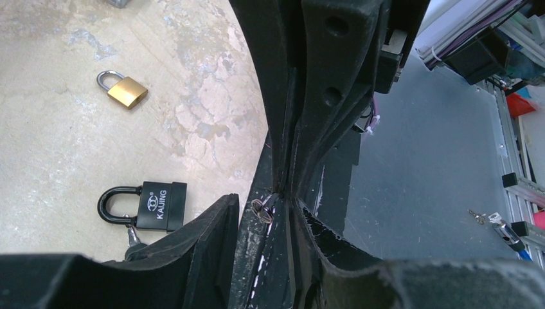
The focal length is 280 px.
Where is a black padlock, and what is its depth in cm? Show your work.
Location: (161, 207)
Opposite edges: (99, 200), (184, 207)
Size in pixels = sqrt((184 - 99)^2 + (207 - 200)^2) = 85 px
Physical size: about 8.8 cm
Distance = focal length * physical size / size in pixels = 280 * 8.8 / 85 = 29.0 cm
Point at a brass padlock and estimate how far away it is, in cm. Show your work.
Location: (127, 91)
Opposite edges: (99, 73), (140, 100)
Size in pixels = sqrt((140 - 99)^2 + (100 - 73)^2) = 49 px
Physical size: about 6.2 cm
Distance = focal length * physical size / size in pixels = 280 * 6.2 / 49 = 35.4 cm
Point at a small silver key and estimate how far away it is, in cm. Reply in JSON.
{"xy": [479, 217], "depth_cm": 53.2}
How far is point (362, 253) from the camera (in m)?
0.077
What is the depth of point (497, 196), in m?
0.590
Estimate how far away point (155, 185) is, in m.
0.306
